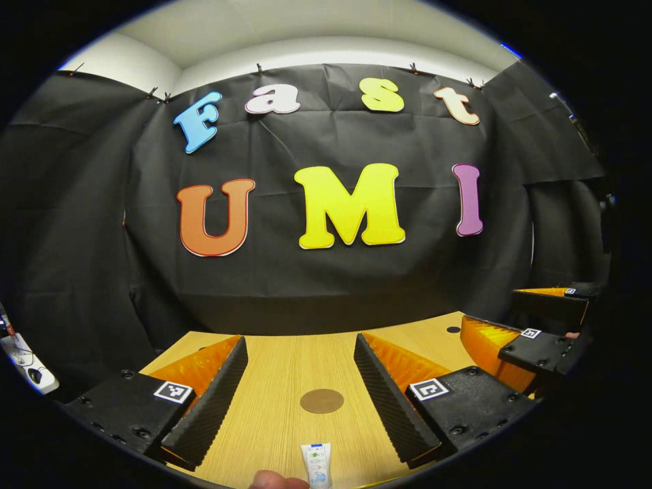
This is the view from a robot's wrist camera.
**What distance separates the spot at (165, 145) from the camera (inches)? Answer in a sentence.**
The spot at (165, 145) is at a depth of 24 inches.

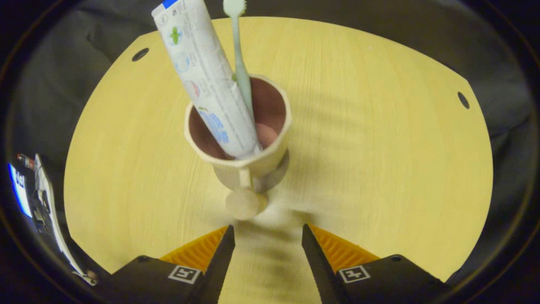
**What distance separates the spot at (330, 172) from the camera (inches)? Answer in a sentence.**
The spot at (330, 172) is at a depth of 8 inches.

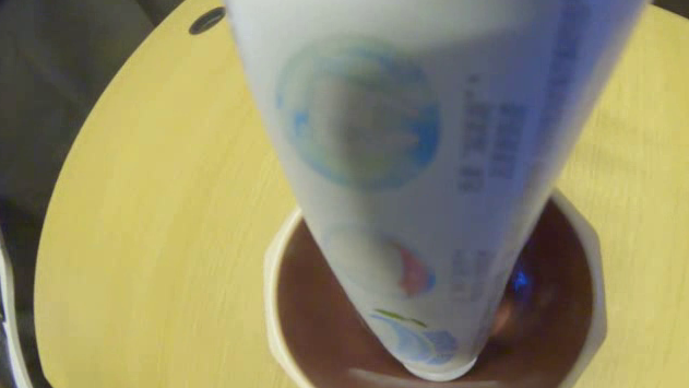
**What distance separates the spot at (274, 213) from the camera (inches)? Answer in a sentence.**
The spot at (274, 213) is at a depth of 9 inches.

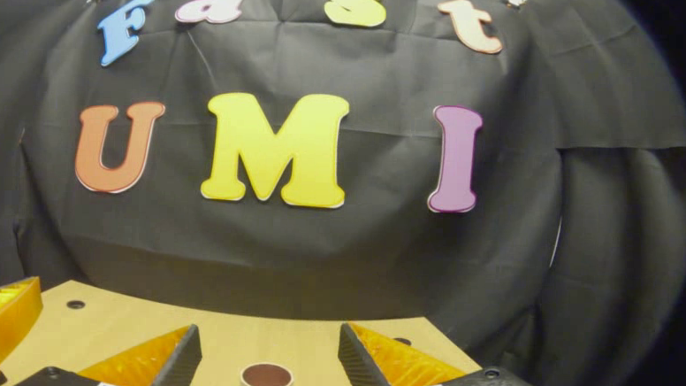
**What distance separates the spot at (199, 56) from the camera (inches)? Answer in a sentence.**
The spot at (199, 56) is at a depth of 26 inches.

